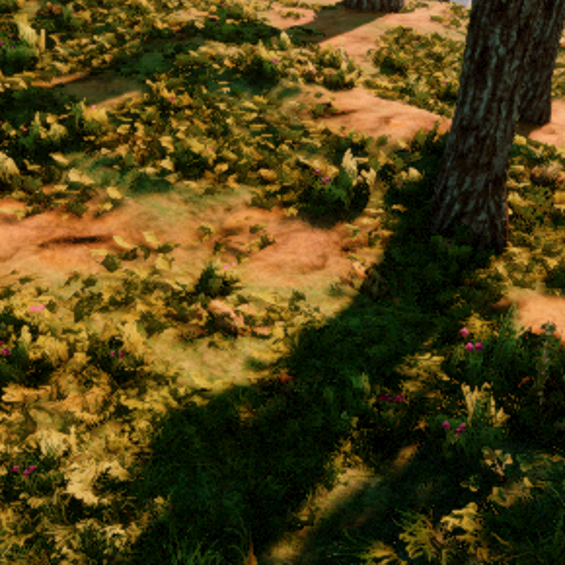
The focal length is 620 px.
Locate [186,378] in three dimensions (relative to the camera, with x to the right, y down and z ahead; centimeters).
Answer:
(-71, 70, 465)

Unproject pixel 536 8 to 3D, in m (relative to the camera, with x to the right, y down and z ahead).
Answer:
(2.25, -2.42, 5.32)

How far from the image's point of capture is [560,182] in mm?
7431

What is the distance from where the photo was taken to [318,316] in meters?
5.38

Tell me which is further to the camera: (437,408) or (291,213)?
(291,213)

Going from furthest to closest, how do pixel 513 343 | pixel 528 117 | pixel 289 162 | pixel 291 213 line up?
pixel 528 117
pixel 289 162
pixel 291 213
pixel 513 343

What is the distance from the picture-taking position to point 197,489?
3774 mm

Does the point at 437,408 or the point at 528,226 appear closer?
the point at 437,408

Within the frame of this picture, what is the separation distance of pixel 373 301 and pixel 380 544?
2885 millimetres

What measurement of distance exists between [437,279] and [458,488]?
2872mm

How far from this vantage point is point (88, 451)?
402 cm

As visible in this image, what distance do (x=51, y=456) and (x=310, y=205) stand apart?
412cm

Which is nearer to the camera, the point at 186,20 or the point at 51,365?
the point at 51,365

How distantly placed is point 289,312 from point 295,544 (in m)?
2.33

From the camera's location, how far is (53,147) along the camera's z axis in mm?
7568

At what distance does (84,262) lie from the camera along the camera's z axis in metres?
6.00

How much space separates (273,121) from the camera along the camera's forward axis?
850cm

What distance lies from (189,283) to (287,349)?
4.13 feet

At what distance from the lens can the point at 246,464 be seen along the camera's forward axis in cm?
395

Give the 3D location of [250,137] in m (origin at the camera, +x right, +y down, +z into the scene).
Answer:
(-0.43, -1.97, 8.28)

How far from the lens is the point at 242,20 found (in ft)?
39.5

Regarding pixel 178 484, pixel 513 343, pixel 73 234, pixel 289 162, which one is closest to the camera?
pixel 178 484

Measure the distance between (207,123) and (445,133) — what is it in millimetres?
3061
